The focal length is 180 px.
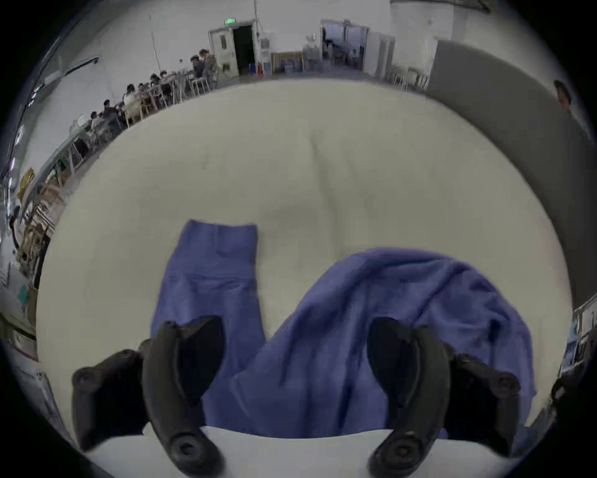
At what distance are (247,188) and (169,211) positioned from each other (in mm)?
114

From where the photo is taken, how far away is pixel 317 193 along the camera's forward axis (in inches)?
7.66

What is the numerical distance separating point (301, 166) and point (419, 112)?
0.543m

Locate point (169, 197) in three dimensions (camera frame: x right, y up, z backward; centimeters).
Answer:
(-18.7, 6.2, -20.8)

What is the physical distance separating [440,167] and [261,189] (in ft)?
0.996

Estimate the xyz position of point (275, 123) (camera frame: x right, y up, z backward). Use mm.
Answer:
(-45, 231, -299)

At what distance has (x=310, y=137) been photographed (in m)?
0.263

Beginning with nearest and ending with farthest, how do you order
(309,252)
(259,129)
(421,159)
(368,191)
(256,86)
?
(309,252), (368,191), (421,159), (259,129), (256,86)

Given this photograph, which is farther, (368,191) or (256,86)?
(256,86)

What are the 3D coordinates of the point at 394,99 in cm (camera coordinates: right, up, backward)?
(34.5, 50.4, -44.0)

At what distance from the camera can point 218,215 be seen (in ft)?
0.605

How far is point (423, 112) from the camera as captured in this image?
1.305ft

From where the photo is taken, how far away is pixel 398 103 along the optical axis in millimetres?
420

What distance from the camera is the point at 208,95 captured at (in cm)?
55.4

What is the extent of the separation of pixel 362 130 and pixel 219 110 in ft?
1.321

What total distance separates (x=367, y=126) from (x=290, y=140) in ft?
0.551

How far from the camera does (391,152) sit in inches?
9.50

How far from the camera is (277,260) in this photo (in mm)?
159

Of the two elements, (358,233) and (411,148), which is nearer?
(358,233)

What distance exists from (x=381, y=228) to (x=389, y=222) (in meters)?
0.014

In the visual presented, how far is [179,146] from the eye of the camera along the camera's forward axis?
28.9 centimetres

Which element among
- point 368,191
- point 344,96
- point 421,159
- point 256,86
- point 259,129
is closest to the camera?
point 368,191

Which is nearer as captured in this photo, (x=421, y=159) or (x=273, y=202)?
(x=273, y=202)
